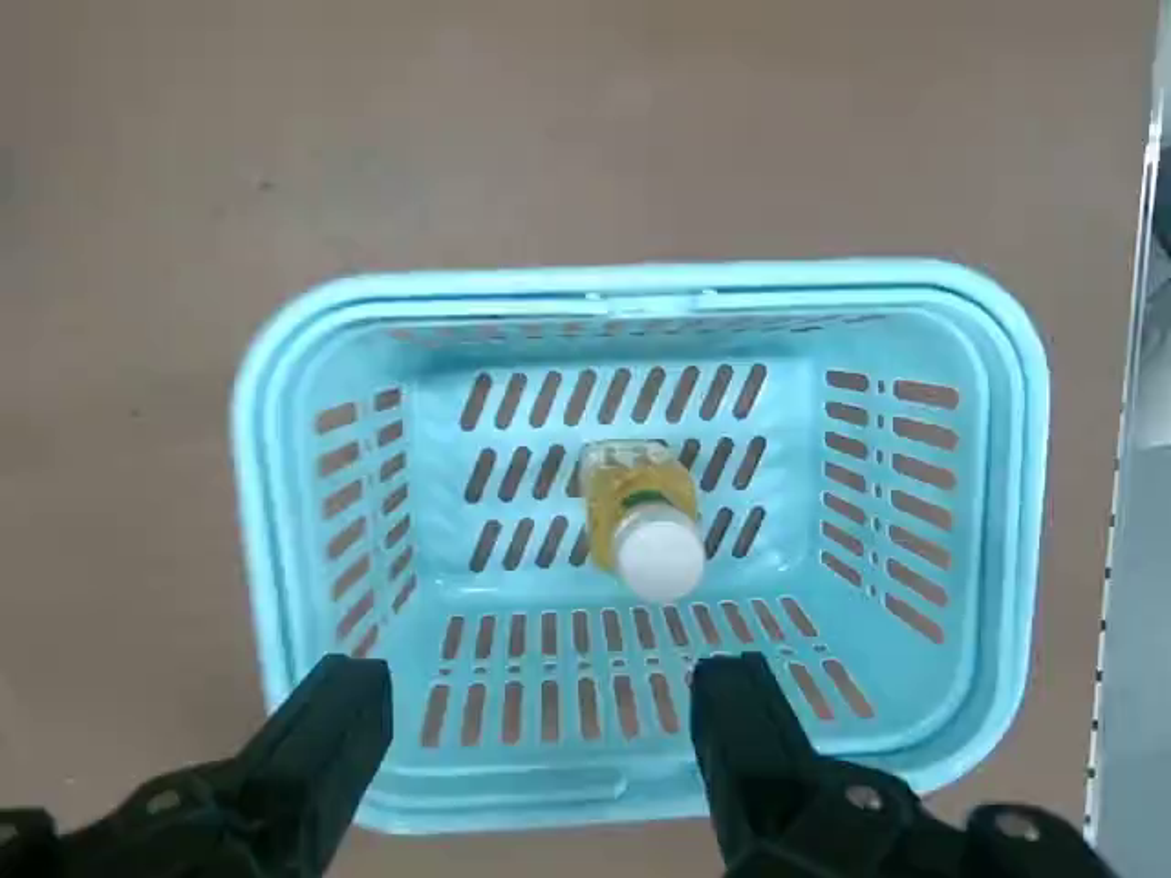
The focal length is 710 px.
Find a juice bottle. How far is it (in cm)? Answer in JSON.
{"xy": [635, 485], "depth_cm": 35.6}
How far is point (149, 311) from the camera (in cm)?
42.8
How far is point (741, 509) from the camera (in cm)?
47.3
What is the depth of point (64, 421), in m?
0.436
